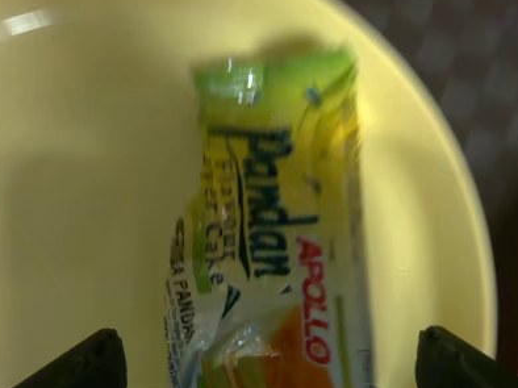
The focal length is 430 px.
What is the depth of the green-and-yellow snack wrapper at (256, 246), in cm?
10.9
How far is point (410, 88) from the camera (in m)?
0.111
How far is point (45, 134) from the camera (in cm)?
12.0
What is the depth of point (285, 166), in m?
0.113
